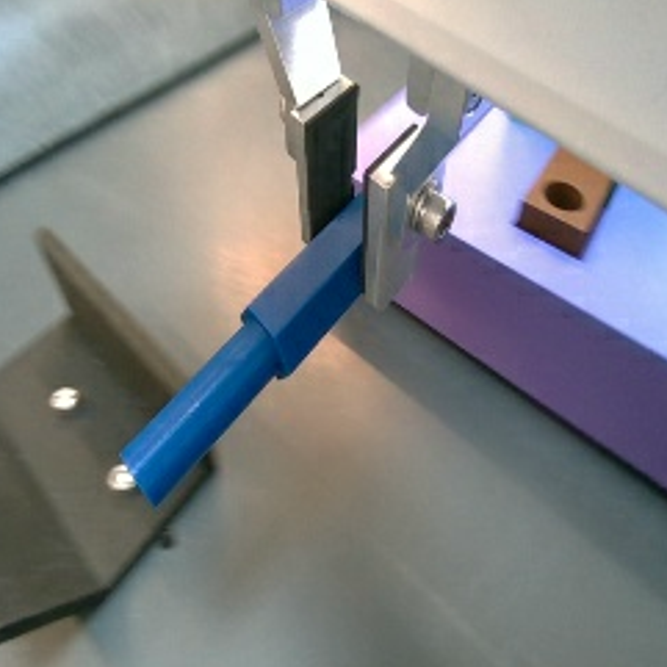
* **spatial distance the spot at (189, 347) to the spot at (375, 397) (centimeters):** 10
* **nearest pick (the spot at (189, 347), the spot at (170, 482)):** spot at (170, 482)
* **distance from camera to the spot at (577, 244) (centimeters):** 19
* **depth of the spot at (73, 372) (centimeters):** 22
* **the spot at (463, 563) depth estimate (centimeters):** 18
